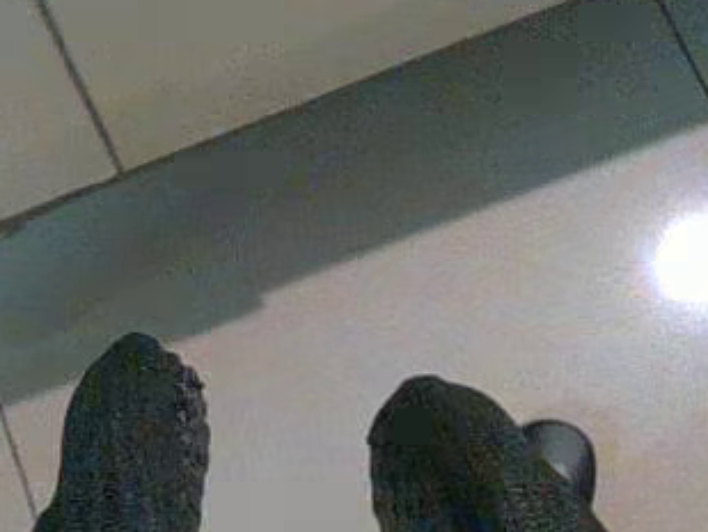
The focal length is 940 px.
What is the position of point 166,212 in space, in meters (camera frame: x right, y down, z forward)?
(-0.141, -0.040, 0.680)

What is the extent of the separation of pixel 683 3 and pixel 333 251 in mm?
327

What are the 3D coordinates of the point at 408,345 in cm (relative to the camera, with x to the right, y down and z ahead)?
(3.7, 5.8, 66.9)

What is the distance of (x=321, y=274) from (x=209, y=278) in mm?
82

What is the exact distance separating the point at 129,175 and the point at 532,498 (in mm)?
640

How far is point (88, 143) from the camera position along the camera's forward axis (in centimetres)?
49.9

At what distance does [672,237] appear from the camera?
70.8cm

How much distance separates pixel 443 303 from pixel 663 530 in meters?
0.217

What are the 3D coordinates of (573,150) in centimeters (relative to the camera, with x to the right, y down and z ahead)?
(15.8, -8.3, 71.8)

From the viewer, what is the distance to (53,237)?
67.0cm

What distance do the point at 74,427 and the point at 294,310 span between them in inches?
23.19

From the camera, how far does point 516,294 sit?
0.686m

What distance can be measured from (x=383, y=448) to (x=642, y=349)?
2.036 feet

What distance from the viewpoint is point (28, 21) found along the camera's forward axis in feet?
1.225

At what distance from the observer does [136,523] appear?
6.7 cm

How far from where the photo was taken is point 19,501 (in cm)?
62.2

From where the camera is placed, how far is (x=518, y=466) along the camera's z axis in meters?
0.079

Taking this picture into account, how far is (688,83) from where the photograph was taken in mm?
737
